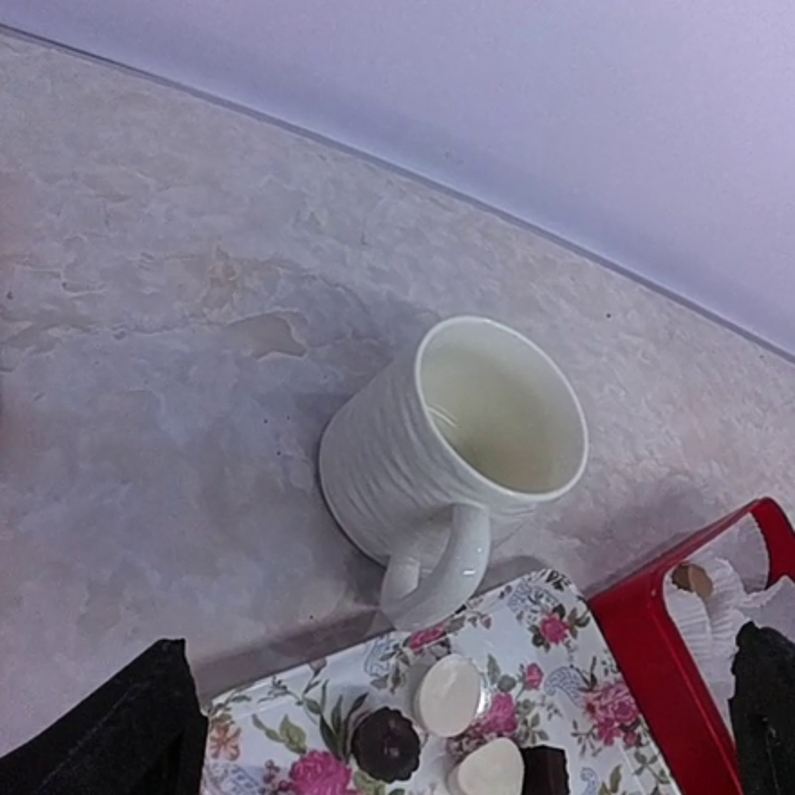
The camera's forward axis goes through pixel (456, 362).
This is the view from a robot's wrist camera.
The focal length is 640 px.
**Question:** Compute the offset of the dark sweet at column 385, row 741 from the fingertips (where they meet when closed) in the camera frame, x right, y down, z forward, in millimetres.
**Answer:** (-28, 94, 119)

**Question:** Suppose the fingertips of the gripper sit at the origin. Along the camera axes, x right, y down, z forward, where is the cream mug, in millimetres?
**Answer:** (-12, -16, 142)

